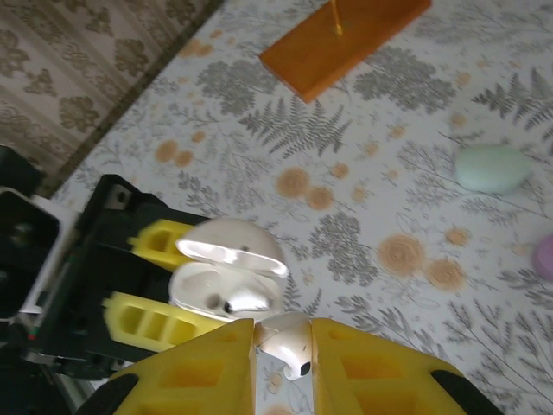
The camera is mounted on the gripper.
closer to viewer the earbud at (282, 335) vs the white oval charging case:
The earbud.
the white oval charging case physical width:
42 mm.
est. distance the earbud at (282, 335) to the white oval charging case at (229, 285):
52 mm.
